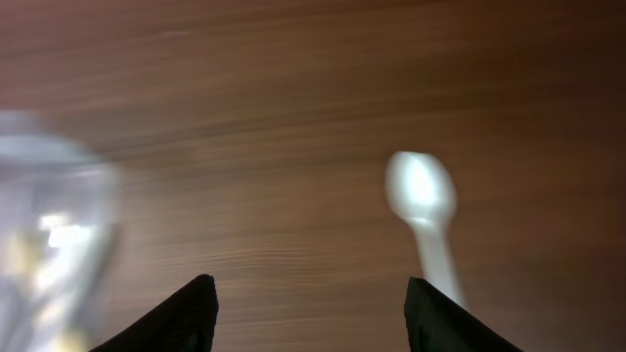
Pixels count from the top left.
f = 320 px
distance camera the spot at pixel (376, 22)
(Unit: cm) From where the picture was taken, the spot at pixel (376, 22) is about 32.4 cm away.
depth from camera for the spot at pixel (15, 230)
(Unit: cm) From the look of it, the spot at pixel (15, 230) is 31.1 cm from the camera.
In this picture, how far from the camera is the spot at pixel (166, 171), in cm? The spot at pixel (166, 171) has a depth from the camera of 30.9 cm.
